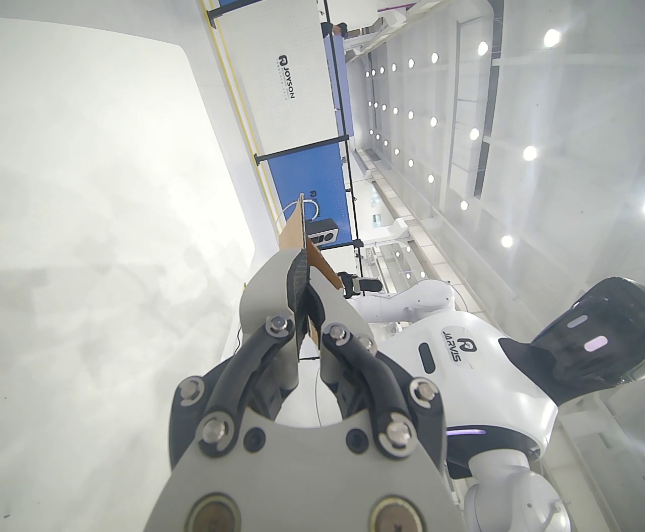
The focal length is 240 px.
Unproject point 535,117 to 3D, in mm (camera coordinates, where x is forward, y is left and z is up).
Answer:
(3557, -3667, 2469)

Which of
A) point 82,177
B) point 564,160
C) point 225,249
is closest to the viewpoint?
point 82,177

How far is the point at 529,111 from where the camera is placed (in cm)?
362.5

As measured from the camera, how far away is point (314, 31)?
2287 mm

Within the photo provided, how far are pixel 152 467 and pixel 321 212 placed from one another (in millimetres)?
3410

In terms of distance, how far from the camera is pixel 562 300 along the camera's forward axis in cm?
355.2

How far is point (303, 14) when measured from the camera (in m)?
2.210

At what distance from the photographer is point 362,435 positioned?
61 millimetres

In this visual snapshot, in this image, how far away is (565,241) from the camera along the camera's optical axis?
11.426 feet

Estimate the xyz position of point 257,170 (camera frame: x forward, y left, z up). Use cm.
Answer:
(306.9, 65.4, 128.4)

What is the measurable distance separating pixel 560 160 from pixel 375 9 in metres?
4.066

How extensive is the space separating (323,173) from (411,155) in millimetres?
4972

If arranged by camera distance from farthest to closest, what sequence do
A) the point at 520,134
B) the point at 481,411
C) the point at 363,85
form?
the point at 363,85, the point at 520,134, the point at 481,411

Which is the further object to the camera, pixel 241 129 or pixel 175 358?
pixel 241 129

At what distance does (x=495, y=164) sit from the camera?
179.28 inches

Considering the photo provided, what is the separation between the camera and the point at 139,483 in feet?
0.941

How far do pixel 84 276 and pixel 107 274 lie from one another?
3.2 centimetres

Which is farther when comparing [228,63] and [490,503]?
[228,63]

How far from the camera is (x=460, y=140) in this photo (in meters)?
5.083

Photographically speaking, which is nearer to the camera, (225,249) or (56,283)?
(56,283)

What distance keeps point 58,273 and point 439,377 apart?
580 millimetres

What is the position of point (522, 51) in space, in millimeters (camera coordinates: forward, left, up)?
(3384, -3416, 3493)

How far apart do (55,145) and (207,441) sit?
36.8 centimetres
